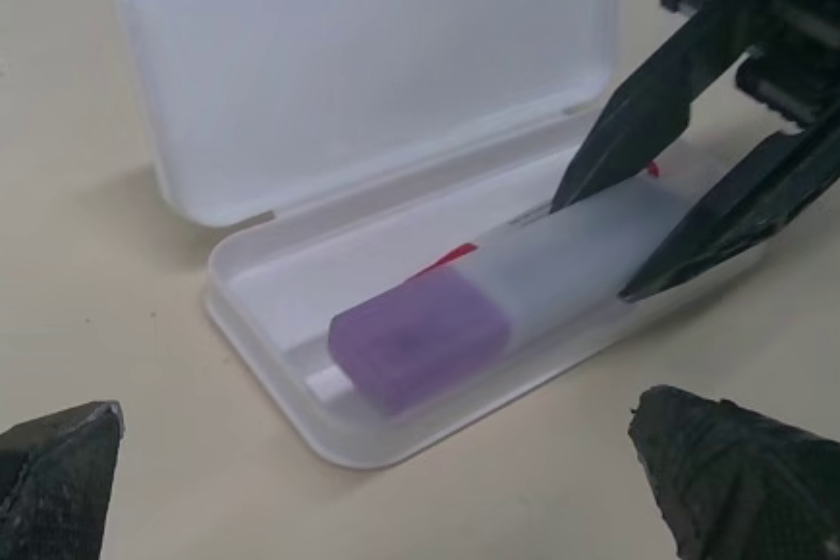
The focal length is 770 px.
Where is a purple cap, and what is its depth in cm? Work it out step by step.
Pixel: (429, 333)
Endpoints: (347, 374), (489, 303)
Apparent size = sqrt((489 - 347)^2 + (374 - 303)^2) = 159 px
Actual size ≈ 4.1 cm
Depth = focal length * actual size / apparent size = 770 * 4.1 / 159 = 19.9 cm
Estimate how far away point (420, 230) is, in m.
0.269
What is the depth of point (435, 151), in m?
0.279
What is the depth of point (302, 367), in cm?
22.5
